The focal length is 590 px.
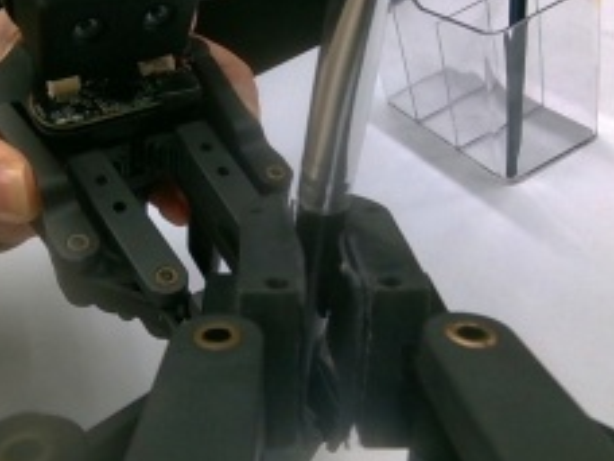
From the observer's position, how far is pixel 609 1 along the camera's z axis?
408mm

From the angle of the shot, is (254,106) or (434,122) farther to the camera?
(434,122)

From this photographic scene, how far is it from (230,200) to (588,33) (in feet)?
0.685

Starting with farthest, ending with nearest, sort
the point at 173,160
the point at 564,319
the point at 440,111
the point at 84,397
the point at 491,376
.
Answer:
the point at 440,111
the point at 84,397
the point at 564,319
the point at 173,160
the point at 491,376

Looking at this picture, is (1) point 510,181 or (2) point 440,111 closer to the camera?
(1) point 510,181

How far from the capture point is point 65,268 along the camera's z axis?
12.9 cm

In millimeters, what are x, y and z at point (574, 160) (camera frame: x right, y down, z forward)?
(135, -36, 306)

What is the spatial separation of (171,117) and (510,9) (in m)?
0.202

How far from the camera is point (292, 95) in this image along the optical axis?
0.446 meters

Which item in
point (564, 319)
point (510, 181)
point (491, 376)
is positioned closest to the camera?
point (491, 376)

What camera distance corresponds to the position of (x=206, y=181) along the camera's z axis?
6.00 inches

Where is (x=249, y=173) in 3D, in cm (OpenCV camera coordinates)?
(-1.6, -1.5, 15.8)

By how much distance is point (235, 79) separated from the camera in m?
0.175

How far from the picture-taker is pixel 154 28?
0.157 m

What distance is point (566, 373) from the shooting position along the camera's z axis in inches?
8.87

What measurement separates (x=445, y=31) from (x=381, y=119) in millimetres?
105

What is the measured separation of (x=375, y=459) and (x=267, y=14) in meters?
0.637

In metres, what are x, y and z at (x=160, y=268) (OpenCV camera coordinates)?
(-0.033, 0.008, 0.130)

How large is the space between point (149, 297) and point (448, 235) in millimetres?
194

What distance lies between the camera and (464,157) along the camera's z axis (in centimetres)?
33.2

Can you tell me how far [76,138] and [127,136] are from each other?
1.5cm

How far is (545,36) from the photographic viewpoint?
264mm

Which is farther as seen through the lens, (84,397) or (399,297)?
(84,397)
